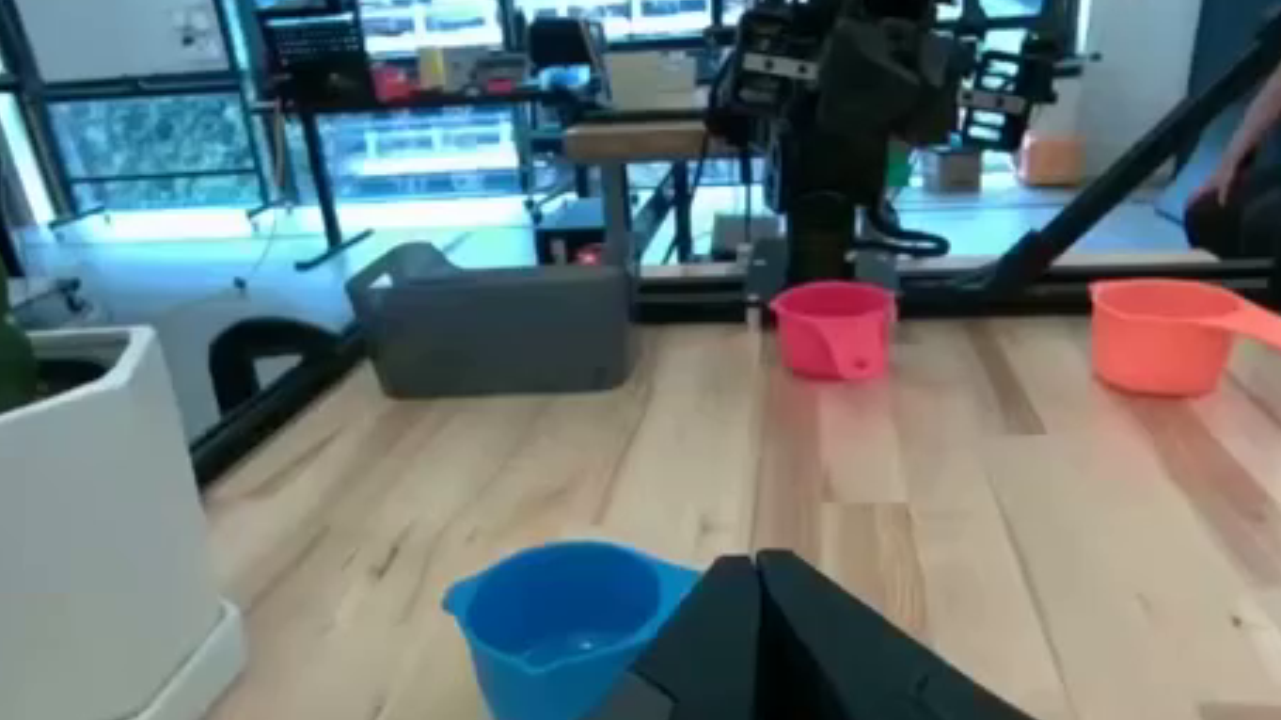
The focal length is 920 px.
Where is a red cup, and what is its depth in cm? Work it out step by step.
Position in the image: (828, 328)
Opposite edges: (777, 330), (890, 330)
Size in pixels = 890 - 777 = 113 px
Actual size ≈ 7.6 cm
Depth = focal length · actual size / size in pixels = 920 · 7.6 / 113 = 61.9 cm
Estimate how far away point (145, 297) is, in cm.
362.3
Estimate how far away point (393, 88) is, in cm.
383.3
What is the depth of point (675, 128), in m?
1.981
